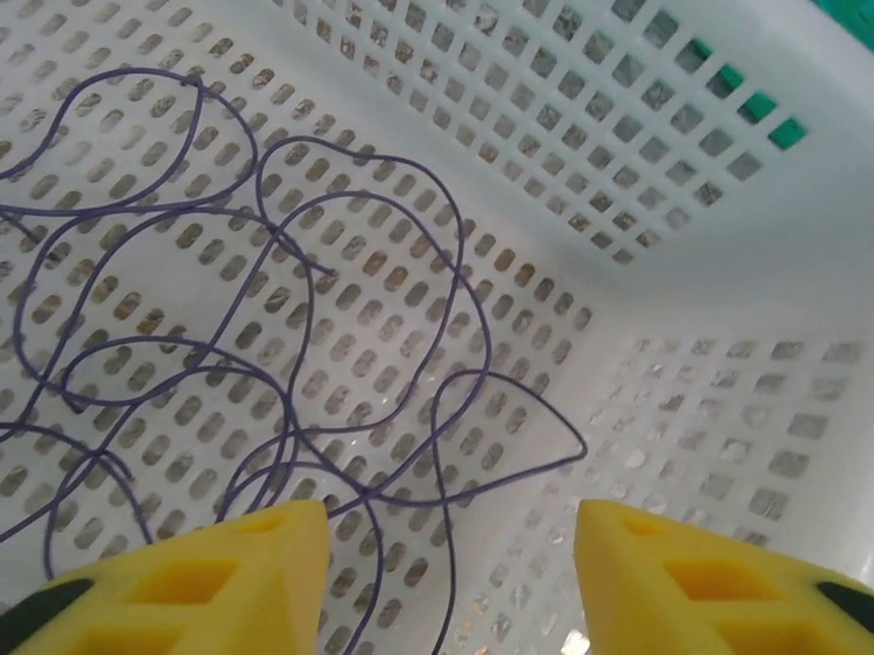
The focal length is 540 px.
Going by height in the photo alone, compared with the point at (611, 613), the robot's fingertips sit higher.
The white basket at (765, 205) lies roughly 123 millimetres from the fingertips.
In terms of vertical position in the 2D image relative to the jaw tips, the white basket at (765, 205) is further up.
